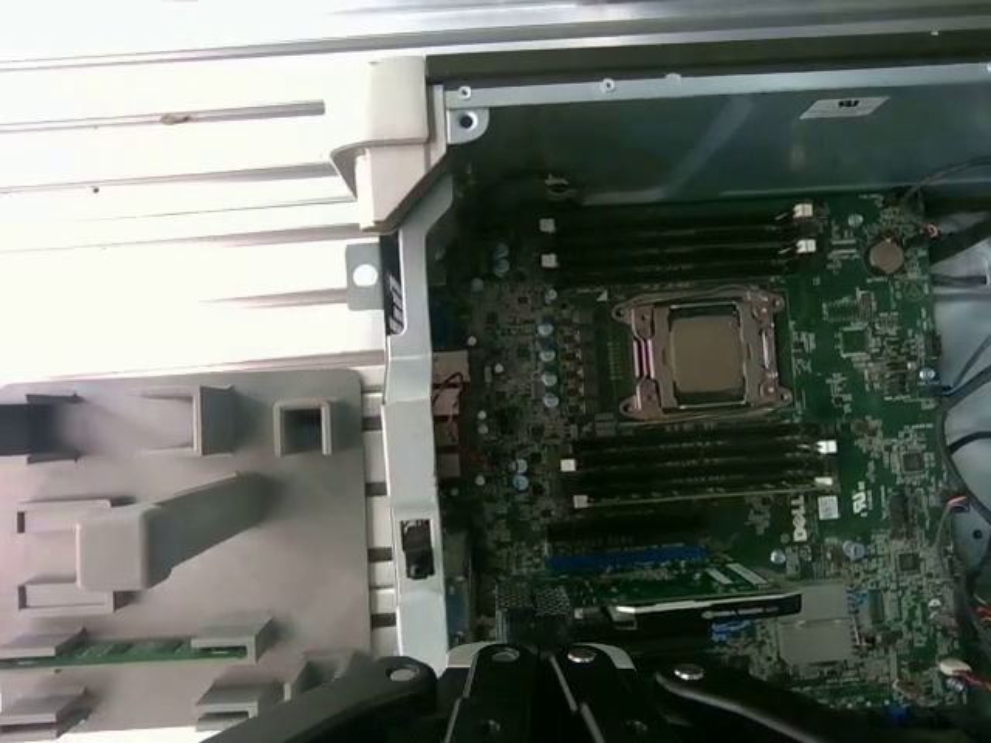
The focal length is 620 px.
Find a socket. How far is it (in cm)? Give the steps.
Position in the image: (700, 352)
Opposite edges: (634, 359), (774, 348)
Apparent size = √((774 - 634)² + (359 - 348)²) = 140 px
Actual size ≈ 8.3 cm
Depth = focal length · actual size / apparent size = 620 · 8.3 / 140 = 36.8 cm
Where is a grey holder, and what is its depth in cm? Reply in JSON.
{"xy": [157, 465], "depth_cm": 36.3}
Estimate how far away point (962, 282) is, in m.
0.378
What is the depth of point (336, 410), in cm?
34.9
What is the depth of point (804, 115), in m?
0.257
